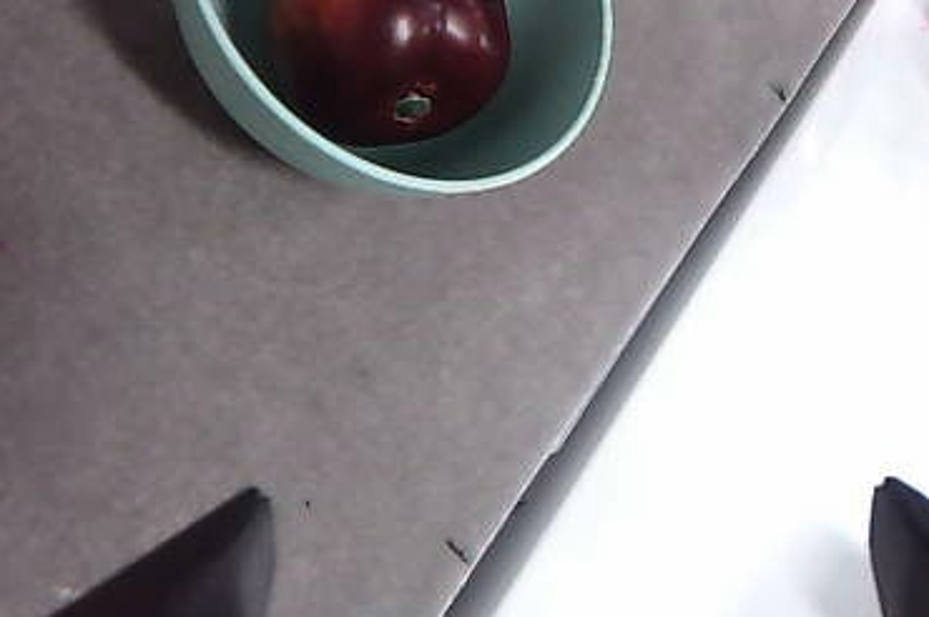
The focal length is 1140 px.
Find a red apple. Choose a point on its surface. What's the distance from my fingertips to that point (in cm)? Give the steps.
Where the fingertips would meet: pixel (585, 515), depth ≈ 12.3 cm
Red apple: pixel (387, 13), depth ≈ 28.0 cm
Forward = object depth − fingertip depth = 28.0 − 12.3 = 15.7 cm
Right of the fingertips ≈ -4.7 cm
Down from the fingertips ≈ -8.6 cm
Straight-line distance = √(forward² + right² + down²) = √(15.7² + (-4.7)² + (-8.6)²) = 18.5 cm
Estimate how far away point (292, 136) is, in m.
0.264
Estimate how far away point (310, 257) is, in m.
0.311
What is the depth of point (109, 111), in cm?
28.9
